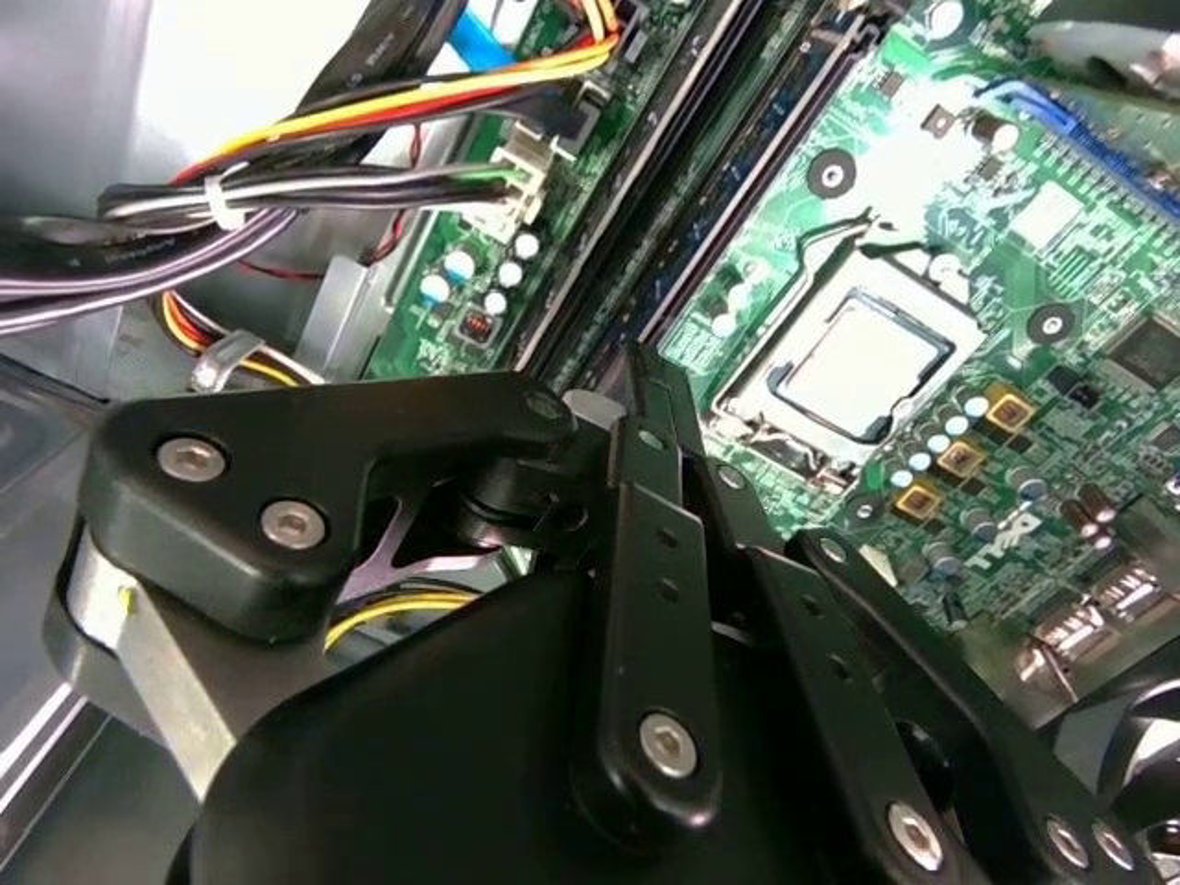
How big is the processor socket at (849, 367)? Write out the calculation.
Actual size ≈ 5.8 cm
Edge pixels: (796, 446), (915, 273)
Size in pixels = √((915 - 796)² + (446 - 273)²) = 210 px
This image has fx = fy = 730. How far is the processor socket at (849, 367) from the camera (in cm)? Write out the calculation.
Depth = focal length × actual size / size in pixels = 730 × 5.8 / 210 = 20.2 cm
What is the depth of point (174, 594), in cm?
7.2
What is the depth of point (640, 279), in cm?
18.8
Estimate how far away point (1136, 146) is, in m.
0.144
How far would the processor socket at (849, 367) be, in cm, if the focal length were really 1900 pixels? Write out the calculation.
Depth = focal length × actual size / size in pixels = 1900 × 5.8 / 210 = 52.5 cm
